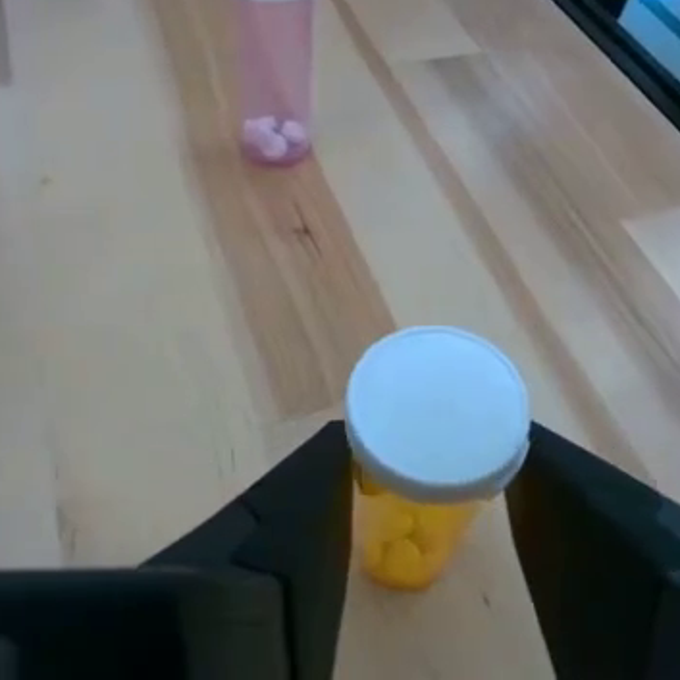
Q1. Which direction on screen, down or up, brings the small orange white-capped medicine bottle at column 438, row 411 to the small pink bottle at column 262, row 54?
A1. up

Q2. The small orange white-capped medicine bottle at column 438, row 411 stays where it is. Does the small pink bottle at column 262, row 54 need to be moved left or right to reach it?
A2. right

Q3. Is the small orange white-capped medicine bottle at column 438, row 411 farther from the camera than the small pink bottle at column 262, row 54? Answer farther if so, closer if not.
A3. closer

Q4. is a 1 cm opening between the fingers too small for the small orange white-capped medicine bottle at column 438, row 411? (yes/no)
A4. yes

